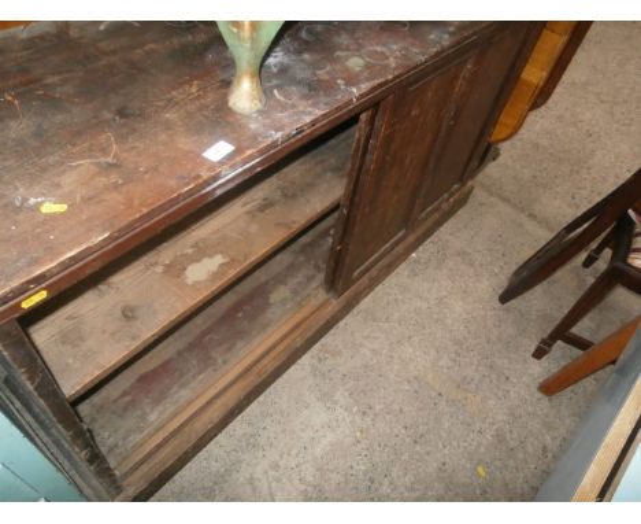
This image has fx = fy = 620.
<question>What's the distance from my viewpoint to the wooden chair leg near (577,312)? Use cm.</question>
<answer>Looks like 174.9 cm.</answer>
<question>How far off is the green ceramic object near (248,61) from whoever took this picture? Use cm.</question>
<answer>I'd say 108.7 cm.</answer>
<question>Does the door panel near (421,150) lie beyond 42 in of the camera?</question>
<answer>Yes.</answer>
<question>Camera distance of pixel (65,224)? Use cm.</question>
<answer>I'd estimate 95.9 cm.</answer>
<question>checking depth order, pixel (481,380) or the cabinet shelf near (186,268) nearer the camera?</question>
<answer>The cabinet shelf near (186,268) is nearer the lens.</answer>
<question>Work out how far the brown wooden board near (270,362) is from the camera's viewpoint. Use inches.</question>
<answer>Close to 64.9 in.</answer>
